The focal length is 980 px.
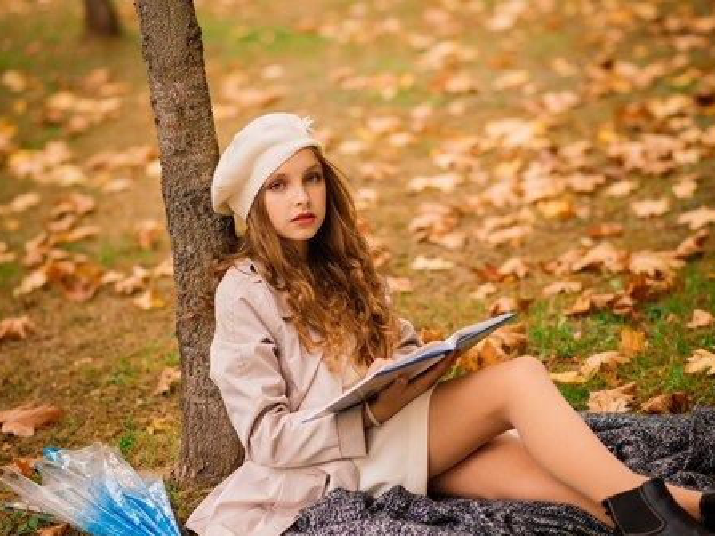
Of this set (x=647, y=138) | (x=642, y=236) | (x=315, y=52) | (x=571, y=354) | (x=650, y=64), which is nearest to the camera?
(x=571, y=354)

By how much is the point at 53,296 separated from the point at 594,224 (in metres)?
2.81

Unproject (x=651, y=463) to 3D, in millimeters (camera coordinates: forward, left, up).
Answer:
(2961, -897, -595)

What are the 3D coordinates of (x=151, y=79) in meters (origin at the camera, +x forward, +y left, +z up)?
(3.25, 0.67, 0.62)

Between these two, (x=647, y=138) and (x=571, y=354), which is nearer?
(x=571, y=354)

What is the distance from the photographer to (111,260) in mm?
5413

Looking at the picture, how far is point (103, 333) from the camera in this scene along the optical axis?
4.64 metres

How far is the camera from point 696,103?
631cm

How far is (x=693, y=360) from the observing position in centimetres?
353

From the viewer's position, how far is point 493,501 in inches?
115

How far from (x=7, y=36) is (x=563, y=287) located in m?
7.67

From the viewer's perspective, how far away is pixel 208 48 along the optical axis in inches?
363

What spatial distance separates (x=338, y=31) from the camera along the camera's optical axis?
9.33m

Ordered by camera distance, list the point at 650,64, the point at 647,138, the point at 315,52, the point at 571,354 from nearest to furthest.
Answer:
the point at 571,354, the point at 647,138, the point at 650,64, the point at 315,52

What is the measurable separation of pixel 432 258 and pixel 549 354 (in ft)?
4.02

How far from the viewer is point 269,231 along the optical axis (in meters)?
3.03

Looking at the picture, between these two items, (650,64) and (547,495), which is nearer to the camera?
(547,495)

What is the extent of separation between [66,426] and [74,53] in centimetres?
633

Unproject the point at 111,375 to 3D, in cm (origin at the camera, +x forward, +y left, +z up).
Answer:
(424, 105, -46)

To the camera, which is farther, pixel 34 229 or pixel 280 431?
pixel 34 229

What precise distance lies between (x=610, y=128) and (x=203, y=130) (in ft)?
11.9

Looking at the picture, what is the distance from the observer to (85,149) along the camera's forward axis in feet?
23.9

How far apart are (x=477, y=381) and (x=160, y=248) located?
3086mm
